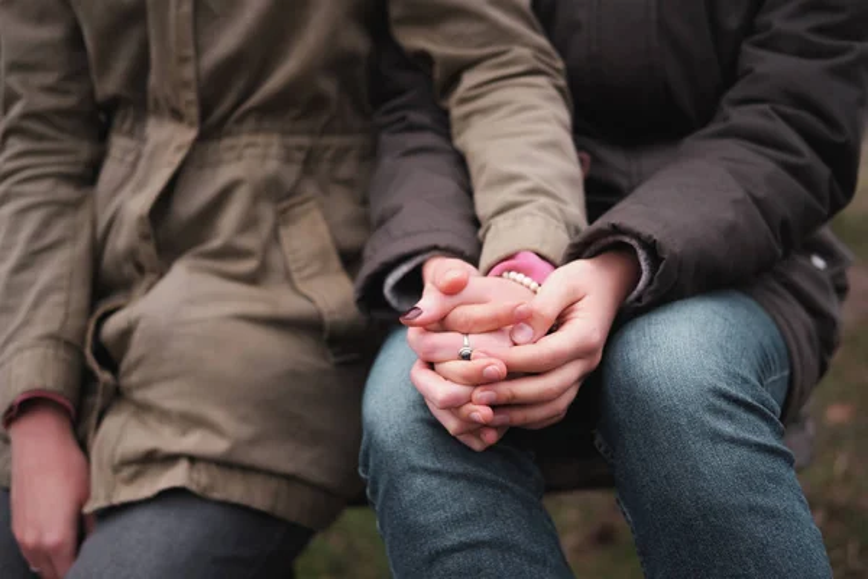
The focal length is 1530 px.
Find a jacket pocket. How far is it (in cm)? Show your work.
Position in the image: (320, 274)
Edge pixels: (291, 197), (353, 361)
Apparent size = sqrt((353 - 291)**2 + (361 - 197)**2) = 175 px
Physical size ~ 19.1 cm
Distance = focal length * physical size / apparent size = 1530 * 19.1 / 175 = 167.0 cm
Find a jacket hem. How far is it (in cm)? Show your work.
Position in the image: (223, 489)
Edge pixels: (96, 484), (345, 501)
Apparent size = sqrt((345 - 96)**2 + (501 - 484)**2) = 250 px
Physical size ~ 25.4 cm
Distance = focal length * physical size / apparent size = 1530 * 25.4 / 250 = 155.4 cm
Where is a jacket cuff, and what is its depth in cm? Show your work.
Position in the image: (522, 241)
Edge pixels: (482, 245), (569, 235)
Apparent size = sqrt((569 - 482)**2 + (245 - 235)**2) = 88 px
Physical size ~ 8.7 cm
Distance = focal length * physical size / apparent size = 1530 * 8.7 / 88 = 151.3 cm
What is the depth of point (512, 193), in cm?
157.9
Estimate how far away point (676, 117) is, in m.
1.674
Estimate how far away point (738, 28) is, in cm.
164.3
